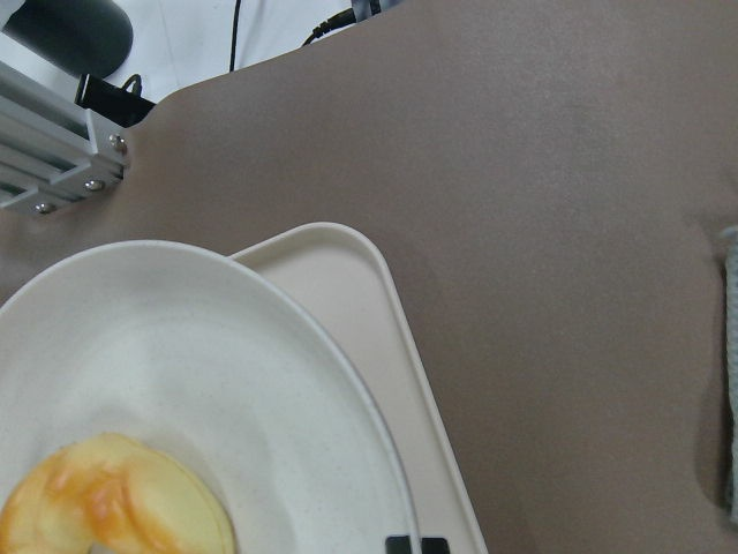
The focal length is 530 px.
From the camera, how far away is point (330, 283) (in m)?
0.251

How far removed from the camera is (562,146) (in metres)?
0.234

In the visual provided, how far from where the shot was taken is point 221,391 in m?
0.187

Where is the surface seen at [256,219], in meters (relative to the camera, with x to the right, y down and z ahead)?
(-0.058, -0.028, 0.270)

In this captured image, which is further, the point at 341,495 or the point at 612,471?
the point at 612,471

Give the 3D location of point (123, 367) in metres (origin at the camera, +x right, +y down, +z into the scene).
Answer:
(-0.091, 0.034, 0.197)

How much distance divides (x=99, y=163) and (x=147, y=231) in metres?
0.043

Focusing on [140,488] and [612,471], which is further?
[612,471]

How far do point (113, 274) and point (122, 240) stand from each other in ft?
0.395

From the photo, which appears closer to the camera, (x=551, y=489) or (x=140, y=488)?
(x=140, y=488)

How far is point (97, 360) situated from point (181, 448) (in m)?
0.046

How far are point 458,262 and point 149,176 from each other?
176 mm

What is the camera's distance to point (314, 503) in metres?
0.175

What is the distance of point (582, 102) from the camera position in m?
0.234

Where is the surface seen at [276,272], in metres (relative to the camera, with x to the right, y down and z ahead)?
(-0.046, -0.001, 0.260)

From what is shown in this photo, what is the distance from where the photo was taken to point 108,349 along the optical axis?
19.7cm

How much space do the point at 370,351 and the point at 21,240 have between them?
22.3 centimetres

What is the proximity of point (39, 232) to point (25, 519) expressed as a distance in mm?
190

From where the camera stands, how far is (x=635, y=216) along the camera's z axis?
0.221 metres

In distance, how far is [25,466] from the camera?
0.649 ft

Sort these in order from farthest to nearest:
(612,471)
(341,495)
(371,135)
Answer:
(371,135) → (612,471) → (341,495)

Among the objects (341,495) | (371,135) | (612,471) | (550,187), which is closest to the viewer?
(341,495)

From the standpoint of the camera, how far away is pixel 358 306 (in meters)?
0.245
